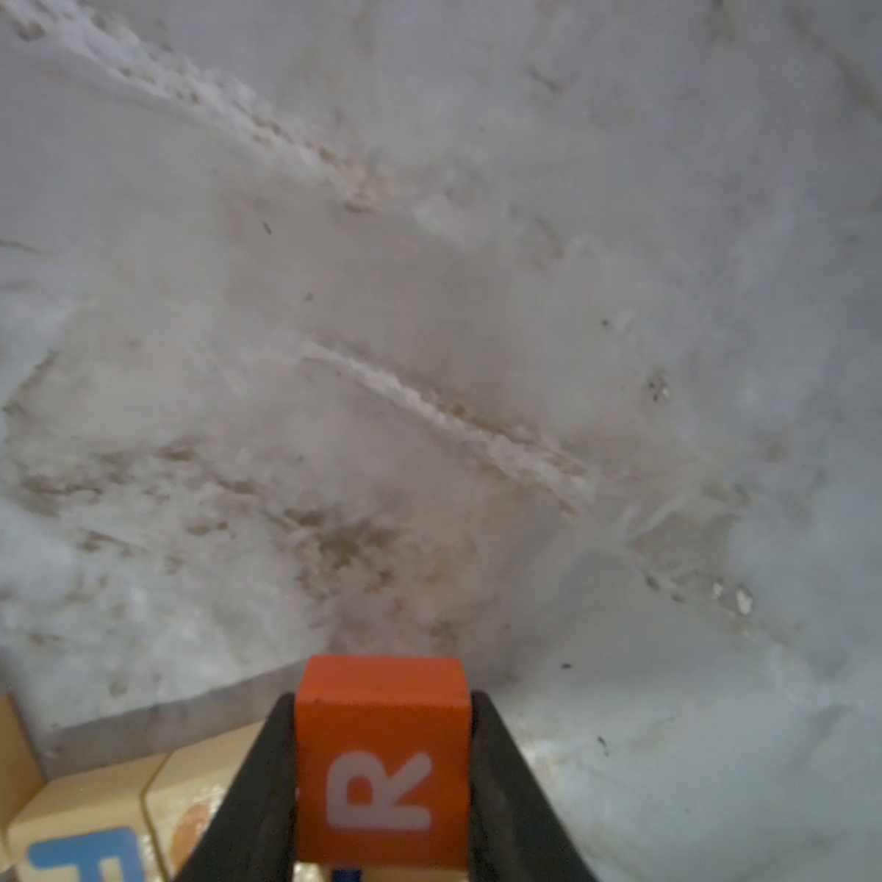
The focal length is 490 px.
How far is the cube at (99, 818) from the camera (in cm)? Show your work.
True size ~ 2.8 cm
Edge pixels: (15, 818), (147, 818)
Size in the image = 147 - 15 = 132 px
Distance = focal length * true size / size in the image = 490 * 2.8 / 132 = 10.4 cm
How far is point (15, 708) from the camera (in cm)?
11.4
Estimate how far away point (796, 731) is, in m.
0.106
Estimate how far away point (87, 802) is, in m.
0.101
